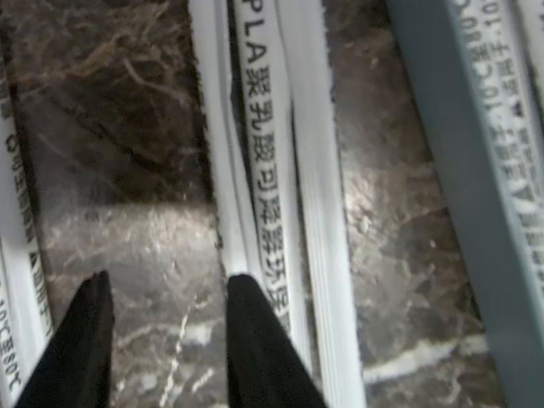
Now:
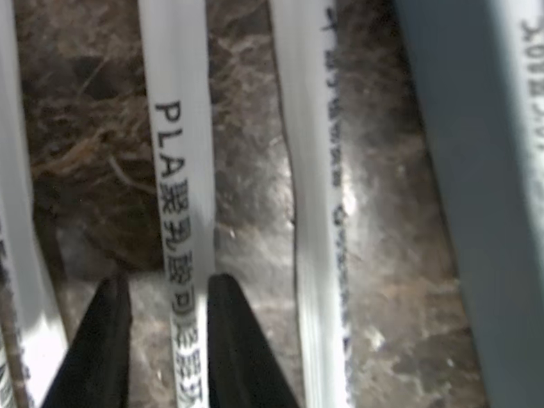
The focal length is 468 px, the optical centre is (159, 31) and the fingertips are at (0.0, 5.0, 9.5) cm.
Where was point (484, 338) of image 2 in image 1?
[458, 215]
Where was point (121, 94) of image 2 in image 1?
[133, 2]
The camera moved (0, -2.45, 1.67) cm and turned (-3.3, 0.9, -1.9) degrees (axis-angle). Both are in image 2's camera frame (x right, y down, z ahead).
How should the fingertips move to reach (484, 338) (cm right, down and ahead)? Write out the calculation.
Match in image 1: (458, 215)
Lens distortion: small
With the camera's turn undone = (458, 215) rotated by (3.3, -0.9, 1.9) degrees = (436, 192)
Shift in y = 192 - 338 = -146 px
Pixels from centre = 192 - 31 = 161 px
Depth = (focal length * move down - pixels from centre * move ahead) / shift = (468 * (-2.45) - 161 * 1.67) / (-146) = (-1146.6 - 268.87) / (-146) = -1415.47 / (-146) = 9.7 cm
Right of the camera ~ 6.8 cm
Down from the camera ~ 6.0 cm
From the fingertips = (right, down, depth) - fingertips = (6.8, 6.0, 9.7) - (0.0, 5.0, 9.5) = (6.8, 1.0, 0.2) cm
Between the fingers? no
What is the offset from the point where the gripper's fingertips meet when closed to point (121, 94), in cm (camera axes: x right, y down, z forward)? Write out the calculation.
Match in image 1: (133, 2)
Lens distortion: small
With the camera's turn undone = (133, 2) rotated by (3.3, -0.9, 1.9) degrees = (127, -26)
Shift in y = -26 - 94 = -120 px
Pixels from centre = -26 - 31 = -57 px
Depth = (focal length * move down - pixels from centre * move ahead) / shift = (468 * (-2.45) - (-57) * 1.67) / (-120) = (-1146.6 - (-95.19)) / (-120) = -1051.41 / (-120) = 8.8 cm
Right of the camera = (x - centre x) * depth / focal length = (121 - 159) * 8.8 / 468 = -0.7 cm
Down from the camera = (y - centre y) * depth / focal length = (94 - 31) * 8.8 / 468 = 1.2 cm
From the fingertips = (right, down, depth) - fingertips = (-0.7, 1.2, 8.8) - (0.0, 5.0, 9.5) = (-0.7, -3.8, -0.7) cm
Between the fingers? no
